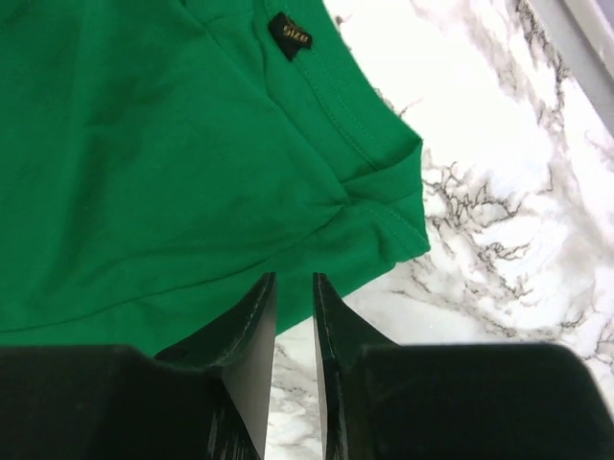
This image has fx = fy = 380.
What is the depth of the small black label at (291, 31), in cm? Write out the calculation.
Physical span ≈ 1.2 cm
Endpoints: (276, 42), (300, 26)
Apparent span = √((300 − 276)² + (42 − 26)²) = 29 px
Distance = focal length × physical span / apparent span = 380 × 1.2 / 29 = 15.7 cm
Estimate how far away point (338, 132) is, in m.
0.180
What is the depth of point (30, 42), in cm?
13.8
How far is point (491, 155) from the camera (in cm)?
20.8
